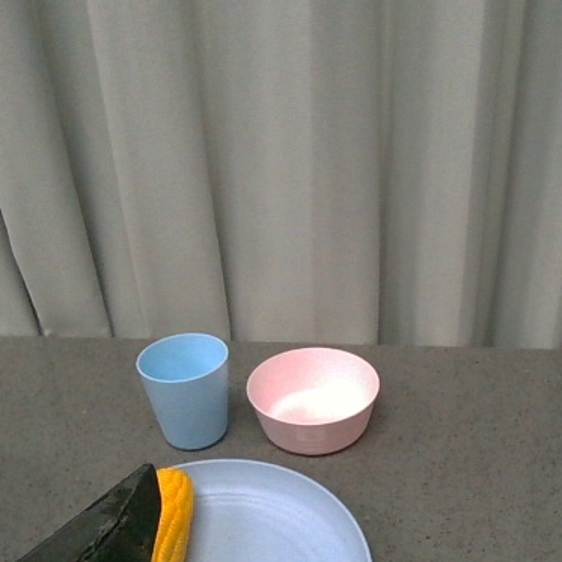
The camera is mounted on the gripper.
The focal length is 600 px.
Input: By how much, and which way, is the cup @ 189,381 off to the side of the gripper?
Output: 13.5 cm to the left
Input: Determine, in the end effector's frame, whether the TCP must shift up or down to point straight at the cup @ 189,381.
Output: down
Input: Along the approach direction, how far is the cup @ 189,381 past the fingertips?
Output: 32.7 cm
